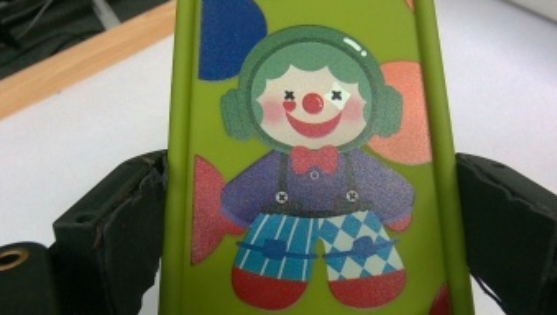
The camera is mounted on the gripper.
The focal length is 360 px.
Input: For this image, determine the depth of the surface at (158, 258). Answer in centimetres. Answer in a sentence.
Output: Along the camera's viewing axis, the surface at (158, 258) is 8.1 cm out.
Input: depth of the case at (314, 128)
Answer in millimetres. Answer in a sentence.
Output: In camera coordinates, the case at (314, 128) has a depth of 89 mm.
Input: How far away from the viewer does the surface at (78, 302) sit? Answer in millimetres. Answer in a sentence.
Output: The surface at (78, 302) lies at roughly 64 mm from the camera.
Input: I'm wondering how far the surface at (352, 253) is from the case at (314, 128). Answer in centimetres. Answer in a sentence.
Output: Measured point to point, the case at (314, 128) and the surface at (352, 253) are 3.1 cm apart.
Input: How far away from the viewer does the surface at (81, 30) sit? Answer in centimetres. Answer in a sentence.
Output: From where the picture was taken, the surface at (81, 30) is about 154.0 cm away.
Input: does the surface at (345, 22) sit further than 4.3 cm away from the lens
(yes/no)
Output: yes
